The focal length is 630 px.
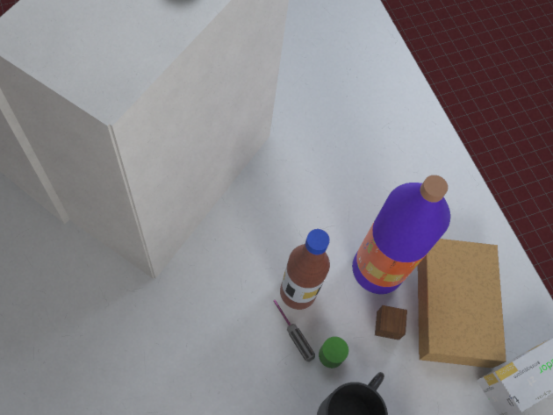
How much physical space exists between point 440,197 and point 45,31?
491 millimetres

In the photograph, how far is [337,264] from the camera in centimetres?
106.3

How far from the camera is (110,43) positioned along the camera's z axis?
64.0 centimetres

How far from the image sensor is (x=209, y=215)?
1.080 metres

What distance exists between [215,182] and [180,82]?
0.351 meters

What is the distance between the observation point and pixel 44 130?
2.408 feet

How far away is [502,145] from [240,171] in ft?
4.710

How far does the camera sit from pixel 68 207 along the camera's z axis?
3.238ft

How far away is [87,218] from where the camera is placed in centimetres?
96.8

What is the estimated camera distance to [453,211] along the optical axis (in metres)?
1.122

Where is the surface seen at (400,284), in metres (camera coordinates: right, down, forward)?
(0.201, 0.125, 1.041)

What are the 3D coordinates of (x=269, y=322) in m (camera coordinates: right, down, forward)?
(-0.012, 0.182, 1.013)

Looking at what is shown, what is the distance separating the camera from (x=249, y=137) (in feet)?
3.423

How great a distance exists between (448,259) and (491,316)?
0.346 feet
